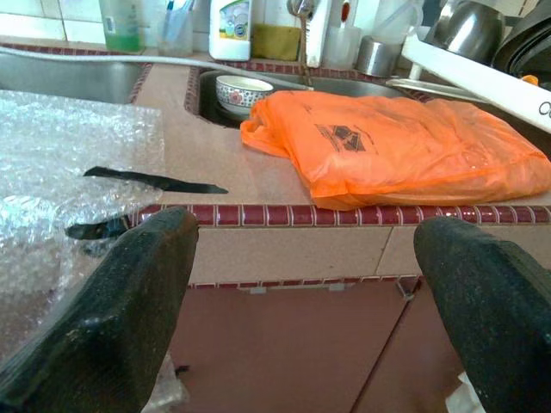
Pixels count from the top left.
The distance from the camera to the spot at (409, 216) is 30.5 cm.
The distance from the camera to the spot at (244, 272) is 30.6 cm.
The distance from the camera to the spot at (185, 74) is 57.4 cm.
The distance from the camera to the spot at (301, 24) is 69.5 cm.
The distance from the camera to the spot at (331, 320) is 45.4 cm.
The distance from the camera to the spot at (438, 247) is 9.1 cm.
